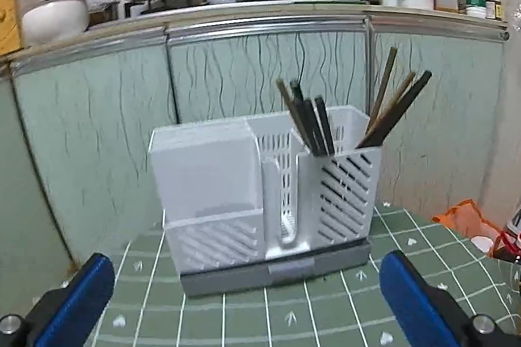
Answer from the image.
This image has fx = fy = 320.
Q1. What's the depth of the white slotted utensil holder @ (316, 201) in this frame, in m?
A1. 0.336 meters

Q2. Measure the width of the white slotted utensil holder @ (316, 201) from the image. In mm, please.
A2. 166 millimeters

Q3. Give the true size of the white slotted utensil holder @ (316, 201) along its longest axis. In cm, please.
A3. 23.7 centimeters

